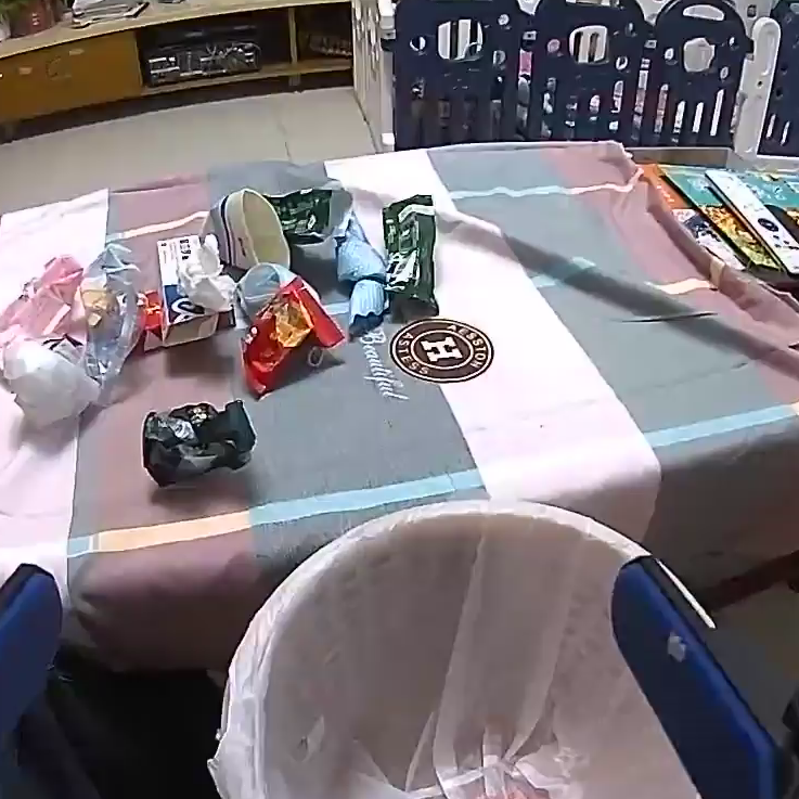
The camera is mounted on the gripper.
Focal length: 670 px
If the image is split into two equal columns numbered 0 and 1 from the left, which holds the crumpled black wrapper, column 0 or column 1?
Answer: column 0
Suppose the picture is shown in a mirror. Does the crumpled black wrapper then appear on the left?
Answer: no
